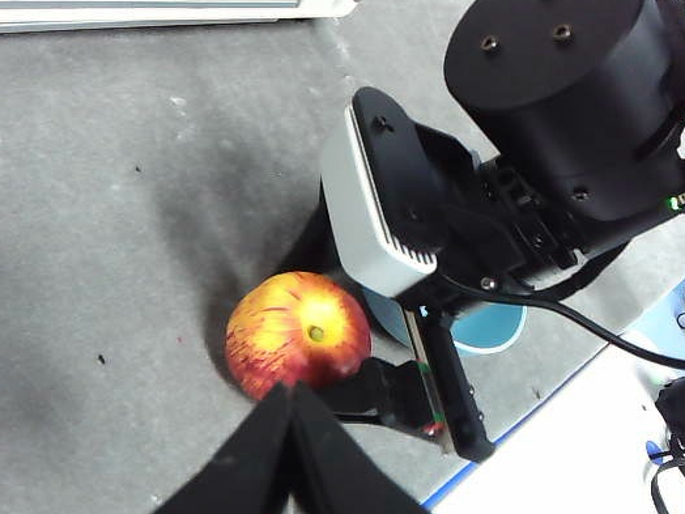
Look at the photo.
In photo terms, if a rope tied to the blue bowl at (488, 331) is pulled leftwards, does the blue bowl at (488, 331) move away from the centre or toward the centre?
Toward the centre
Suppose the image were accidentally flipped top-to-bottom. On which side of centre would the blue bowl at (488, 331) then be, right or left?
Right
